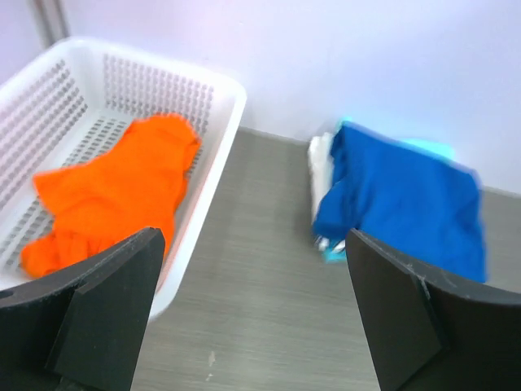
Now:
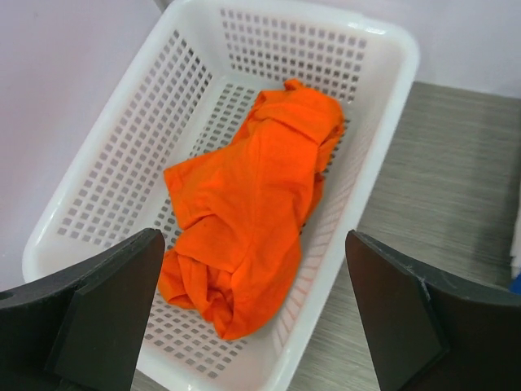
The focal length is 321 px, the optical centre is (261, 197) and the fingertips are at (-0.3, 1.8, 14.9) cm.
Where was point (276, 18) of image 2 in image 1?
[150, 66]
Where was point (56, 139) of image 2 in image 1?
out of view
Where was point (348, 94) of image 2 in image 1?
[202, 127]
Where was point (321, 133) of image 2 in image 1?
[186, 143]
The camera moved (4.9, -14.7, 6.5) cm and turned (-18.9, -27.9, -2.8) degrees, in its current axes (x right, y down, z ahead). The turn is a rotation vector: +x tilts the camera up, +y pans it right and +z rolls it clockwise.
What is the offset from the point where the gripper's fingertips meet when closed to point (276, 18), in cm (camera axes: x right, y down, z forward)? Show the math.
Same point in image 1: (150, 66)
Lens distortion: small
Without the rotation = (150, 66) rotated by (18.9, 27.9, 2.8) degrees = (317, -76)
Shift in y = -76 - 18 = -94 px
Pixels from centre = -76 - 197 = -273 px
Depth = (focal length * move down - pixels from centre * move ahead) / shift = (321 * (-14.7) - (-273) * 6.5) / (-94) = (-4718.7 - (-1774.5)) / (-94) = -2944.2 / (-94) = 31.3 cm
Right of the camera: about 1.5 cm
Down from the camera: about -17.6 cm
Offset = (right, down, depth) - fingertips = (1.5, -17.6, 31.3) - (-0.3, 1.8, 14.9) = (1.8, -19.4, 16.4) cm
Is that point where the fingertips would close? no
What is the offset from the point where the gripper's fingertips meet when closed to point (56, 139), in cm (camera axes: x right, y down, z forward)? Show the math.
Same point in image 1: out of view, so can't triangulate
Depth: about 29.6 cm
Right of the camera: about -19.1 cm
Down from the camera: about -5.4 cm
Offset = (right, down, depth) - fingertips = (-19.1, -5.4, 29.6) - (-0.3, 1.8, 14.9) = (-18.8, -7.2, 14.7) cm
Is that point where the fingertips would close? no
